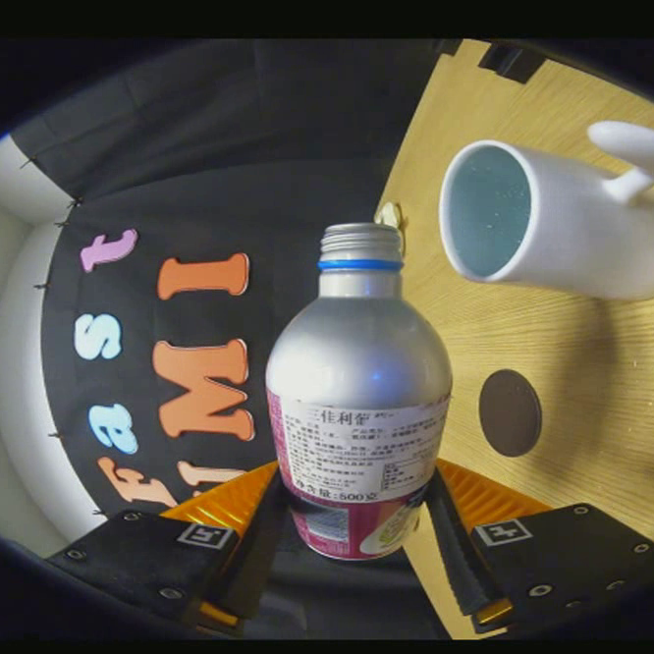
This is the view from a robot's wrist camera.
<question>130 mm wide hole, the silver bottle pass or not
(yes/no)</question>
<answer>yes</answer>
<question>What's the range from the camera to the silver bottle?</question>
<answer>about 91 mm</answer>
